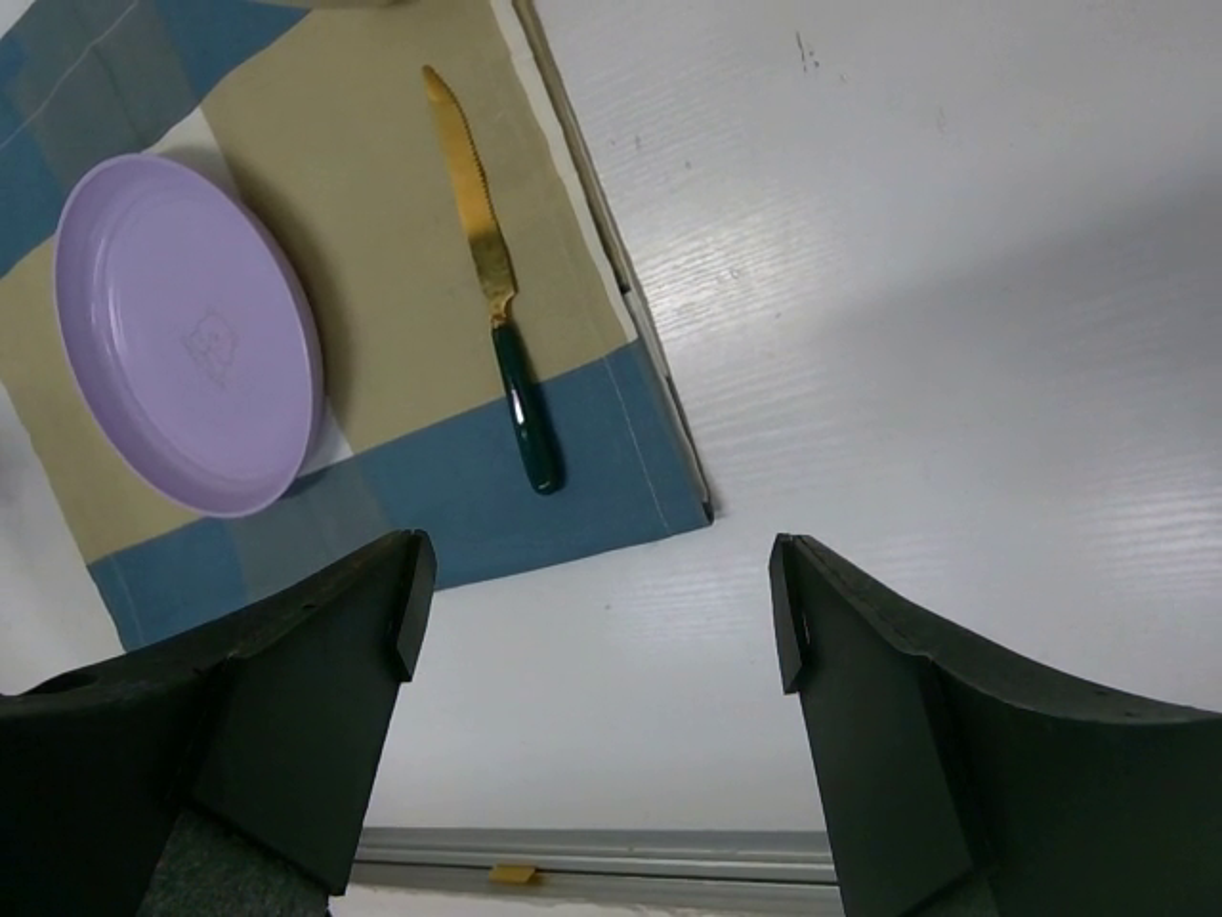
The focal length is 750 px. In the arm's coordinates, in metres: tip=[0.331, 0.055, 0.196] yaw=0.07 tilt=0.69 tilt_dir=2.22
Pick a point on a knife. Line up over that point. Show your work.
Knife: pixel (527, 411)
Spot straight below the gripper: (800, 377)
Error right in the picture ≈ -0.124 m
Error up in the picture ≈ -0.024 m
Picture right, in the arm's axes = (cos(yaw), sin(yaw)) = (cos(0.07), sin(0.07)) = (0.998, 0.070)
Picture up, in the arm's axes = (-sin(yaw), cos(yaw)) = (-0.070, 0.998)
Move = error right · picture right + error up · picture up = -0.124 · (0.998, 0.070) + (-0.024) · (-0.070, 0.998) = (-0.122, -0.033) m
Goal = tip + move = (0.331, 0.055) + (-0.122, -0.033) = (0.209, 0.022) m
Length of the move = √((-0.122)² + (-0.033)²) = 0.126 m
Already lined up (within 0.02 m)? 0.126 ≥ 0.02, so no
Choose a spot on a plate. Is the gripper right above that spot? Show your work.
Plate: pixel (188, 335)
Spot straight below the gripper: (800, 377)
Error right in the picture ≈ -0.351 m
Error up in the picture ≈ -0.001 m
Picture right, in the arm's axes = (cos(yaw), sin(yaw)) = (cos(0.07), sin(0.07)) = (0.998, 0.070)
Picture up, in the arm's axes = (-sin(yaw), cos(yaw)) = (-0.070, 0.998)
Move = error right · picture right + error up · picture up = -0.351 · (0.998, 0.070) + (-0.001) · (-0.070, 0.998) = (-0.350, -0.026) m
Goal = tip + move = (0.331, 0.055) + (-0.350, -0.026) = (-0.019, 0.029) m
Length of the move = √((-0.350)² + (-0.026)²) = 0.351 m
Lined up (within 0.02 m)? 0.351 ≥ 0.02, so no
